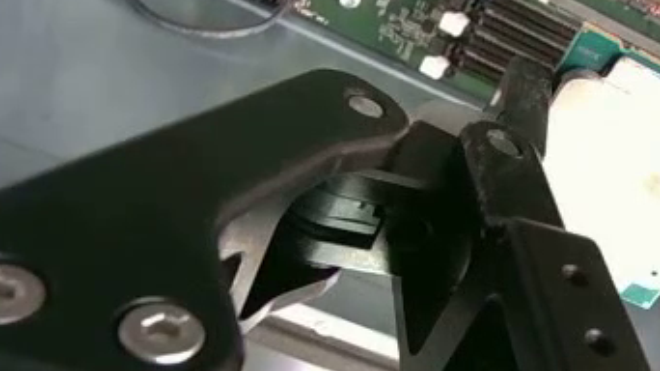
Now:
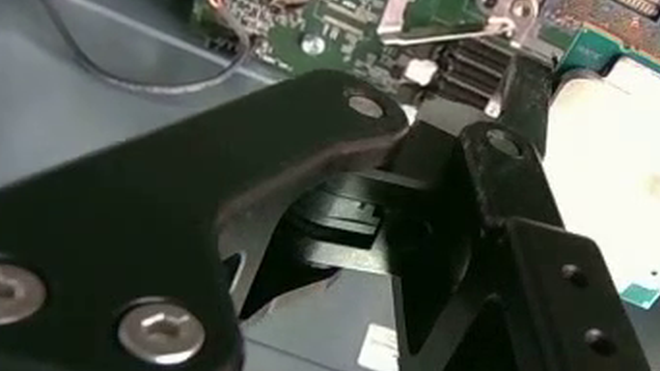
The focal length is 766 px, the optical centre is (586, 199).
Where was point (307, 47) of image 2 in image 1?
[344, 1]
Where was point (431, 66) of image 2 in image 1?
[463, 19]
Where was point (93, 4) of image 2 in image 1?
out of view
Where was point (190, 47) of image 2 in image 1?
out of view
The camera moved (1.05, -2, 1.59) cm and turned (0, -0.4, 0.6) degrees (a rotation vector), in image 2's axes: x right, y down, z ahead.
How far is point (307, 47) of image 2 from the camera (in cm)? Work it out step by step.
Match in image 1: (344, 1)
Lens distortion: small
Corrected for the turn = (344, 1) rotated by (0, 0.4, -0.6) degrees = (348, 4)
Parallax in y = 4 - 47 = -43 px
Pixels from centre = 4 - 199 = -195 px
Depth = (focal length * move down - pixels from centre * move ahead) / parallax = (766 * (-2) - (-195) * 1.59) / (-43) = (-1532 - (-310.05)) / (-43) = -1221.95 / (-43) = 28.4 cm
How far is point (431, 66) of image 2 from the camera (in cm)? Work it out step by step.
Match in image 1: (463, 19)
Lens distortion: small
Corrected for the turn = (463, 19) rotated by (0, 0.4, -0.6) degrees = (467, 20)
Parallax in y = 20 - 66 = -46 px
Pixels from centre = 20 - 199 = -179 px
Depth = (focal length * move down - pixels from centre * move ahead) / parallax = (766 * (-2) - (-179) * 1.59) / (-46) = (-1532 - (-284.61)) / (-46) = -1247.39 / (-46) = 27.1 cm
